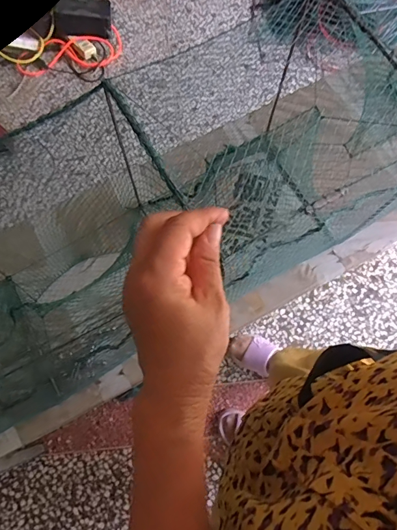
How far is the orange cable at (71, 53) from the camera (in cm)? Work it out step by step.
Endpoints: (16, 66), (122, 43)
Actual span ≈ 40.3 cm
Span in pixels = sqrt((122 - 16)^2 + (66 - 43)^2) = 108 px
Focal length ≈ 390 px
Depth = focal length * actual span / span in pixels = 390 * 40.3 / 108 = 145.5 cm
